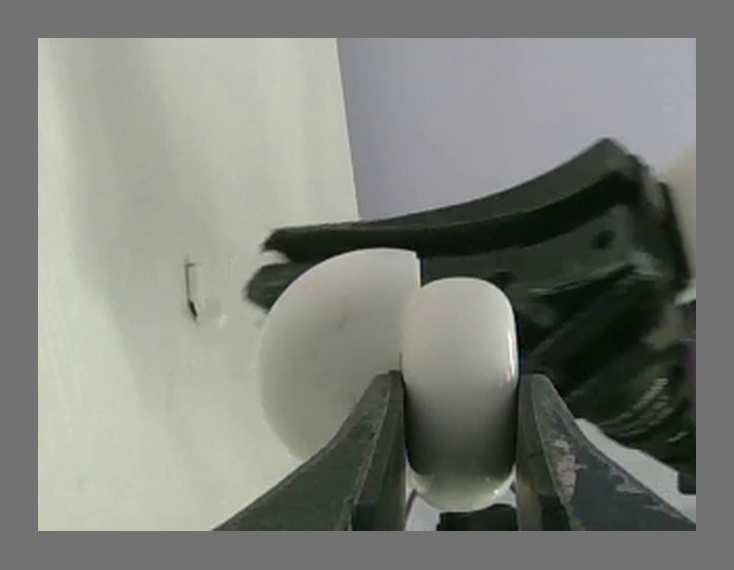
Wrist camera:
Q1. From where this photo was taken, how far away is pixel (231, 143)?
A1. 45.3 centimeters

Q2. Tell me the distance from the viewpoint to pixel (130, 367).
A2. 32.0 centimeters

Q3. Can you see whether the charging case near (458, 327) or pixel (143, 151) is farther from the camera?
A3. Pixel (143, 151)

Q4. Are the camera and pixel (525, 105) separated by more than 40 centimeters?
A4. Yes

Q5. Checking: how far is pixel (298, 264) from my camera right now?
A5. 26.6 centimeters

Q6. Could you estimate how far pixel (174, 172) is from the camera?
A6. 37.5 centimeters

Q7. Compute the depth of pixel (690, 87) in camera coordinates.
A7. 78.0 centimeters

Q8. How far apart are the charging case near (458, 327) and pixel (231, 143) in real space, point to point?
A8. 34.3 centimeters

